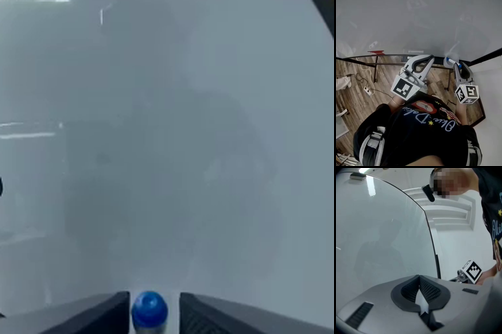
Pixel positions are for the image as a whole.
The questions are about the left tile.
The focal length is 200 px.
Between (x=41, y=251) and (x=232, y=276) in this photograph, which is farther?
(x=41, y=251)

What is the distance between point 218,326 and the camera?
61 mm

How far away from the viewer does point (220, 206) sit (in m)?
0.141

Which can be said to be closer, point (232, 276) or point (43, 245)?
point (232, 276)

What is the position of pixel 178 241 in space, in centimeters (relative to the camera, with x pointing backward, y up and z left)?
(-15.1, -5.8, -0.9)

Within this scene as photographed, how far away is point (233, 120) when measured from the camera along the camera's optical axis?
142mm

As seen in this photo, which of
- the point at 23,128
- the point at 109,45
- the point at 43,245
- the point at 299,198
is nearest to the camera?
the point at 299,198

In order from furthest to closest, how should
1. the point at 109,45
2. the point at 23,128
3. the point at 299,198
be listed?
the point at 23,128 → the point at 109,45 → the point at 299,198

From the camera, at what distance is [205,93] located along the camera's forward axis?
0.151 metres

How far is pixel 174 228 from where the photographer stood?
15.3 cm

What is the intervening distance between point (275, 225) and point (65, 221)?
20.0cm

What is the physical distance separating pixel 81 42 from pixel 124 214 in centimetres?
19.9

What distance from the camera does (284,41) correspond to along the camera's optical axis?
131 mm

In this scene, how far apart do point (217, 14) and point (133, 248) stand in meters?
0.212

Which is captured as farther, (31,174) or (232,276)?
(31,174)

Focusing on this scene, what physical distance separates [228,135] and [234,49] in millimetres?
68

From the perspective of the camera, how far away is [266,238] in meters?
0.128

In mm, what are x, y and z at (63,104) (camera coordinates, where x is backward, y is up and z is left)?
(-210, 73, 114)

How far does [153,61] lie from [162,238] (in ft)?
0.495

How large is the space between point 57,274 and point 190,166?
0.203m

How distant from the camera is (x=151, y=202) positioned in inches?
6.37

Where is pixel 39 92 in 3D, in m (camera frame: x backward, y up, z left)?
(-0.231, 0.101, 0.161)

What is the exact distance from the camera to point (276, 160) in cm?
12.9
